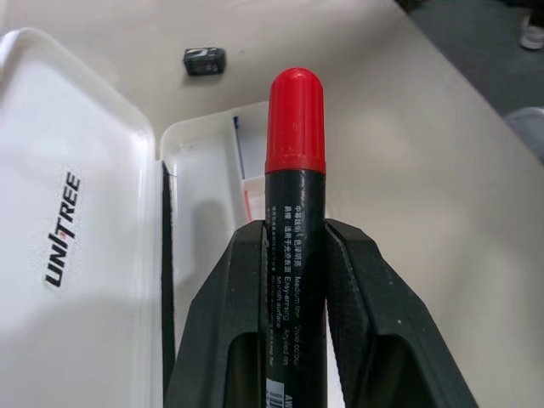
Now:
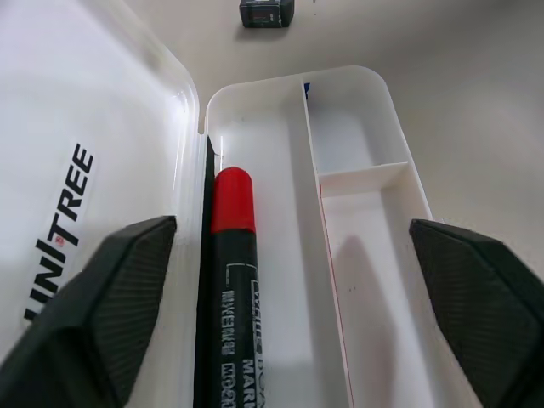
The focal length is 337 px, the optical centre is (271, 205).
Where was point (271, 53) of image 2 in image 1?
[210, 94]
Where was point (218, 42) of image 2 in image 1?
[168, 87]
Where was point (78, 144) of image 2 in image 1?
[69, 172]
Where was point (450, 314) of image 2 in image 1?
on the gripper
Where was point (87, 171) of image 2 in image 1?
[76, 189]
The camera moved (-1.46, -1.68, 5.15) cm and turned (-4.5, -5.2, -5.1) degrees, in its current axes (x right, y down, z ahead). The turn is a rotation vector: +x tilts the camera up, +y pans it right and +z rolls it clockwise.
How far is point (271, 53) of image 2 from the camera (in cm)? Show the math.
Match in image 1: (210, 94)
Lens distortion: small
With the camera's turn undone = (210, 94) rotated by (4.5, 5.2, 5.1) degrees = (251, 61)
Shift in x = 251 - 271 = -20 px
Pixels from centre = 251 - 271 = -20 px
Depth = (focal length * move right - pixels from centre * move ahead) / shift = (337 * (-1.46) - (-20) * 5.15) / (-20) = (-492.02 - (-103)) / (-20) = -389.02 / (-20) = 19.5 cm
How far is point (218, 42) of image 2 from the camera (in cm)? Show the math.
Match in image 1: (168, 87)
Lens distortion: small
With the camera's turn undone = (168, 87) rotated by (4.5, 5.2, 5.1) degrees = (210, 52)
Shift in y = 52 - 42 = 10 px
Pixels from centre = 52 - 205 = -153 px
Depth = (focal length * move down - pixels from centre * move ahead) / shift = (337 * (-1.68) - (-153) * 5.15) / 10 = (-566.16 - (-787.95)) / 10 = 221.79 / 10 = 22.2 cm
